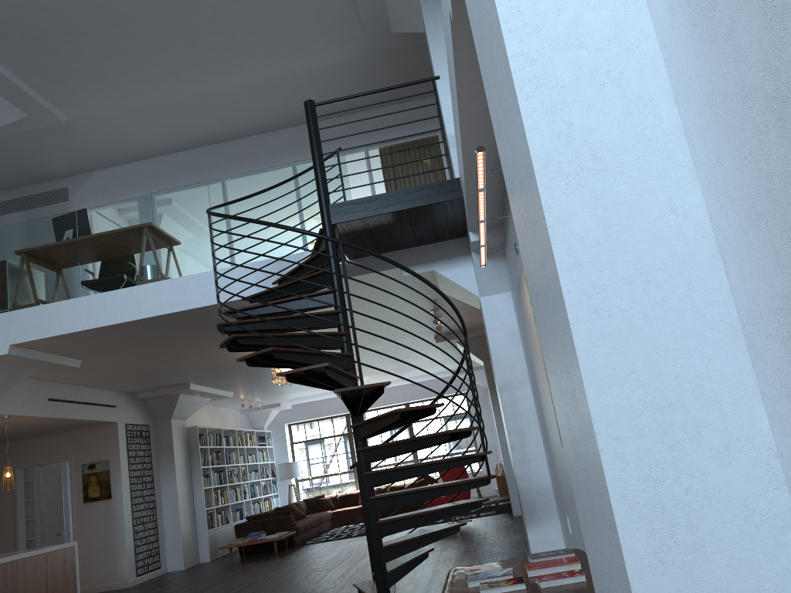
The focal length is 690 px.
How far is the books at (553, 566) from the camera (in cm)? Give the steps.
Edge pixels: (526, 569), (580, 561)
Physical size ~ 29.4 cm
Size in the image = sqrt((580 - 526)**2 + (569 - 561)**2) = 55 px
Distance from the camera = focal length * physical size / size in the image = 690 * 29.4 / 55 = 368.8 cm
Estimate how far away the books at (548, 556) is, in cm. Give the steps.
Edge pixels: (527, 558), (574, 551)
Physical size ~ 27.4 cm
Size in the image = sqrt((574 - 527)**2 + (558 - 551)**2) = 48 px
Distance from the camera = focal length * physical size / size in the image = 690 * 27.4 / 48 = 393.9 cm
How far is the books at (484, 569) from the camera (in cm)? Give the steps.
Edge pixels: (463, 572), (500, 564)
Physical size ~ 21.7 cm
Size in the image = sqrt((500 - 463)**2 + (572 - 564)**2) = 38 px
Distance from the camera = focal length * physical size / size in the image = 690 * 21.7 / 38 = 394.0 cm
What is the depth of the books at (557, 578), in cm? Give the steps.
Edge pixels: (535, 583), (585, 575)
Physical size ~ 24.6 cm
Size in the image = sqrt((585 - 535)**2 + (583 - 575)**2) = 51 px
Distance from the camera = focal length * physical size / size in the image = 690 * 24.6 / 51 = 332.8 cm
